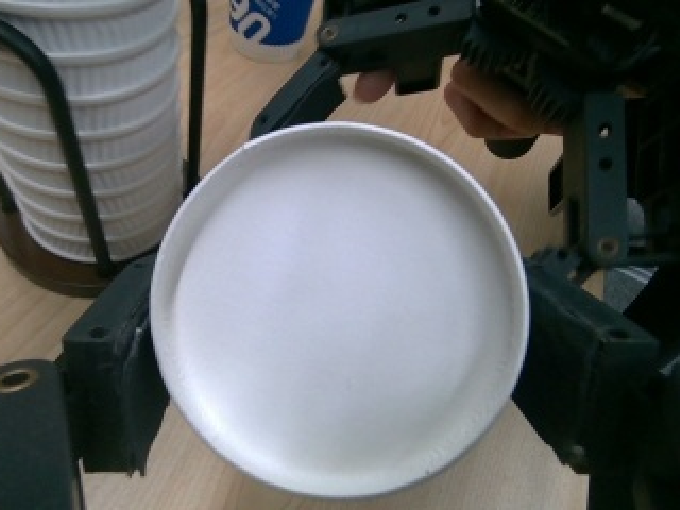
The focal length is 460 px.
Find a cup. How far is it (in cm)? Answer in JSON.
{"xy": [268, 22], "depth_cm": 34.5}
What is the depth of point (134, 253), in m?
0.221
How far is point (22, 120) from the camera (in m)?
0.155
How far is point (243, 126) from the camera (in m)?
0.316
